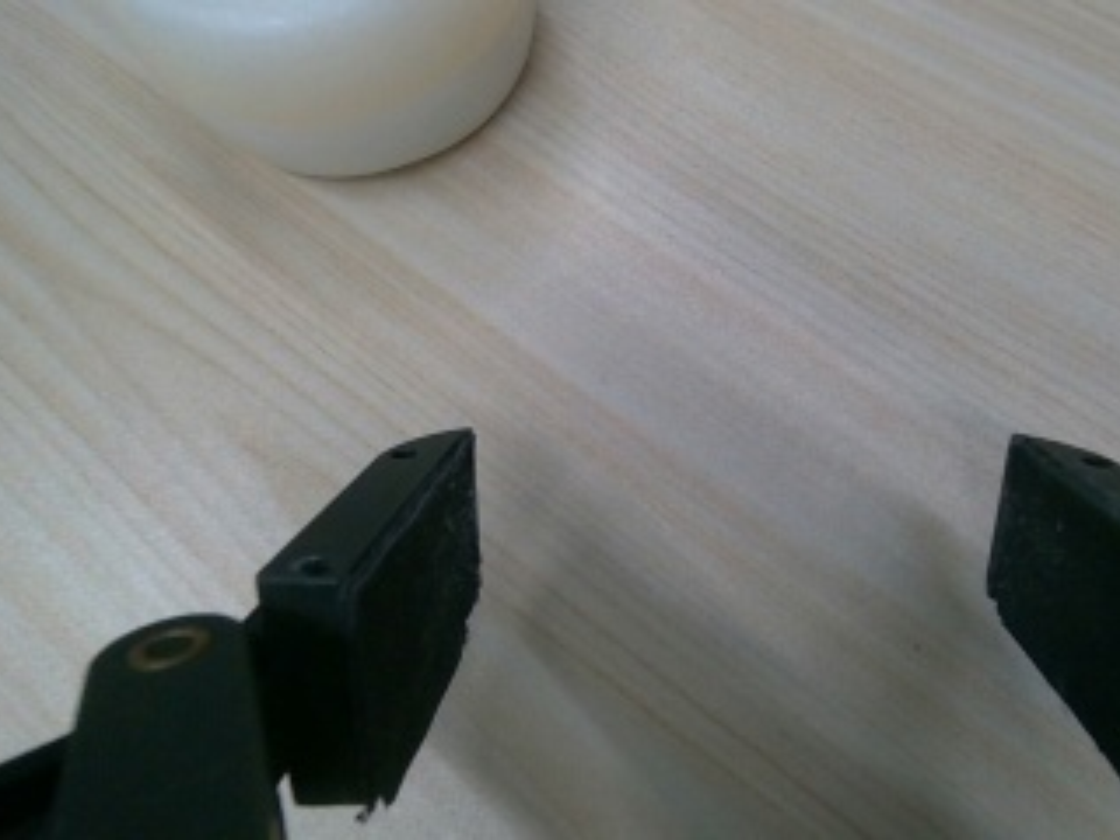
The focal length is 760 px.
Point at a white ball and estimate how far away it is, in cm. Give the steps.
Pixel: (344, 85)
Edges: (162, 89), (509, 89)
Apparent size = 509 - 162 = 347 px
Actual size ~ 5.2 cm
Distance from the camera = focal length * actual size / apparent size = 760 * 5.2 / 347 = 11.4 cm
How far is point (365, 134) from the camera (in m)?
0.118
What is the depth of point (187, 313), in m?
0.131
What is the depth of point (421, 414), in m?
0.123
